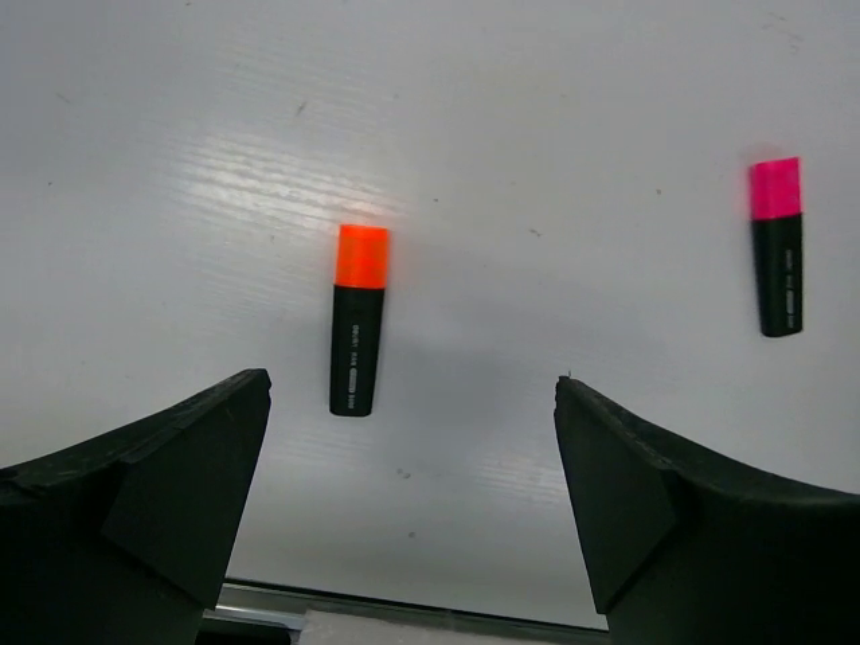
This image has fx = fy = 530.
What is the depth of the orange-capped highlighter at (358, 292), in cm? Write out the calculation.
Actual size: about 10.4 cm
Edges: (346, 416), (365, 226)
Apparent size = sqrt((365 - 346)^2 + (416 - 226)^2) = 191 px
Depth = focal length * actual size / apparent size = 530 * 10.4 / 191 = 28.9 cm
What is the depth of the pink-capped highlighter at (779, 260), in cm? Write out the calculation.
Actual size: about 10.3 cm
Edges: (773, 160), (785, 334)
Apparent size = sqrt((785 - 773)^2 + (334 - 160)^2) = 174 px
Depth = focal length * actual size / apparent size = 530 * 10.3 / 174 = 31.4 cm
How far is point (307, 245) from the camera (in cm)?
28.8
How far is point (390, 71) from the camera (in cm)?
27.9
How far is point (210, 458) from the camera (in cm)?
11.1
